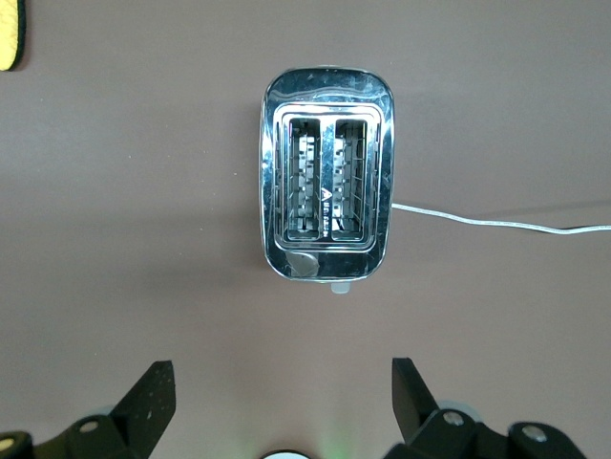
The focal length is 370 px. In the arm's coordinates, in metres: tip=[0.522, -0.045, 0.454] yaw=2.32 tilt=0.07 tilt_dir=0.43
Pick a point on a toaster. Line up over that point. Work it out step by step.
Toaster: pixel (325, 172)
Going straight down, the gripper lands at: (301, 237)
Offset right in the picture ≈ 0.028 m
Offset up in the picture ≈ 0.077 m
Picture right, in the arm's axes = (cos(yaw), sin(yaw)) = (cos(2.32), sin(2.32)) = (-0.681, 0.732)
Picture up, in the arm's axes = (-sin(yaw), cos(yaw)) = (-0.732, -0.681)
Move = offset right × picture right + offset up × picture up = 0.028 × (-0.681, 0.732) + 0.077 × (-0.732, -0.681) = (-0.075, -0.032) m
Target = tip + move = (0.522, -0.045) + (-0.075, -0.032) = (0.447, -0.077) m
Length of the move = √((-0.075)² + (-0.032)²) = 0.082 m
Lined up before the move (within 0.02 m)? 0.082 ≥ 0.02, so no
